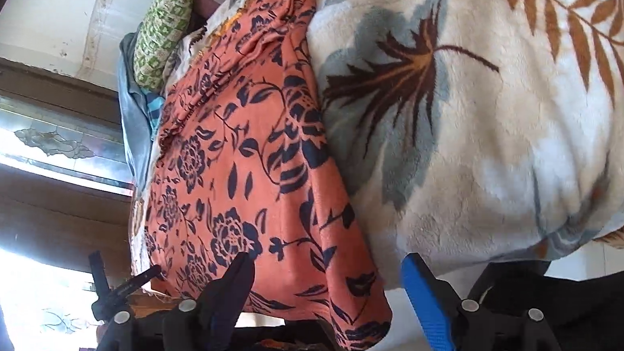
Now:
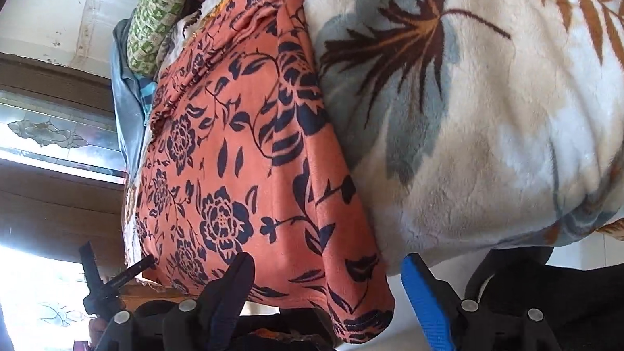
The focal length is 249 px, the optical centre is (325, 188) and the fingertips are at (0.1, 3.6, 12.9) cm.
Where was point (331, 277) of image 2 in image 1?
[333, 293]
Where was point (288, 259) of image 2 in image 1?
[294, 276]
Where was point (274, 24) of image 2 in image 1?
[279, 52]
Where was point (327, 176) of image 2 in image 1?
[329, 206]
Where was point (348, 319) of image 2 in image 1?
[349, 330]
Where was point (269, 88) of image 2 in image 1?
[276, 118]
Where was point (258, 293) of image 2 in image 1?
[266, 306]
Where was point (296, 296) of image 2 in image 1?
[301, 309]
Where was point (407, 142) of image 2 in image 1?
[401, 173]
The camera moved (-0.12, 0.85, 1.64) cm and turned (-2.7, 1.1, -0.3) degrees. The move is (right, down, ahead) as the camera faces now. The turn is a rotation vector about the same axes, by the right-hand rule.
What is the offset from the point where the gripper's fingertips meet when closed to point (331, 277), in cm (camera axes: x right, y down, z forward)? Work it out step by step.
In image 1: (333, 293)
Lens distortion: small
With the camera's turn undone = (333, 293) rotated by (2.7, -1.1, 0.3) degrees = (328, 279)
Parallax in x = 328 - 331 = -3 px, too small to triangulate
Estimated depth ≈ 13.3 cm
Right of the camera ≈ 0.3 cm
Down from the camera ≈ 5.0 cm
From the fingertips = (right, down, depth) - fingertips = (0.3, 5.0, 13.3) - (0.1, 3.6, 12.9) = (0.2, 1.4, 0.4) cm
Would closing now pinch that exact spot? maybe
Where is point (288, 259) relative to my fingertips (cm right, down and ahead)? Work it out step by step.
In image 1: (294, 276)
Lens distortion: small
With the camera's turn undone = (294, 276) rotated by (2.7, -1.1, 0.3) degrees = (289, 263)
Parallax in y = 263 - 259 = 4 px, too small to triangulate
Estimated depth ≈ 16.0 cm
Right of the camera = (x - centre x) × depth / focal length = (288 - 325) × 16.0 / 249 = -2.4 cm
Down from the camera = (y - centre y) × depth / focal length = (259 - 188) × 16.0 / 249 = 4.6 cm
From the fingertips = (right, down, depth) - fingertips = (-2.4, 4.6, 16.0) - (0.1, 3.6, 12.9) = (-2.5, 1.0, 3.1) cm
Would closing now pinch that exact spot? no
